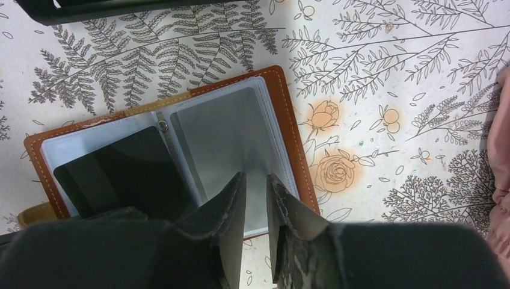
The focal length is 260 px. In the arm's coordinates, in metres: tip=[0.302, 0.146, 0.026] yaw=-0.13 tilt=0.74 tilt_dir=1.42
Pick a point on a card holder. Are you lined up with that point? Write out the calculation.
Card holder: at (295, 138)
Spot straight below the gripper: (255, 172)
Gap right in the image: about 0.025 m
Gap up in the image: about 0.021 m
Image right, in the arm's axes = (cos(yaw), sin(yaw)) = (cos(-0.13), sin(-0.13)) = (0.992, -0.130)
Image up, in the arm's axes = (-sin(yaw), cos(yaw)) = (0.130, 0.992)
Move = gap right * image right + gap up * image up = 0.025 * (0.992, -0.130) + 0.021 * (0.130, 0.992) = (0.028, 0.018) m
Target = tip + move = (0.302, 0.146) + (0.028, 0.018) = (0.330, 0.164) m
Length of the move = sqrt(0.028^2 + 0.018^2) = 0.033 m
Lined up (within 0.02 m)? 0.033 >= 0.02, so no
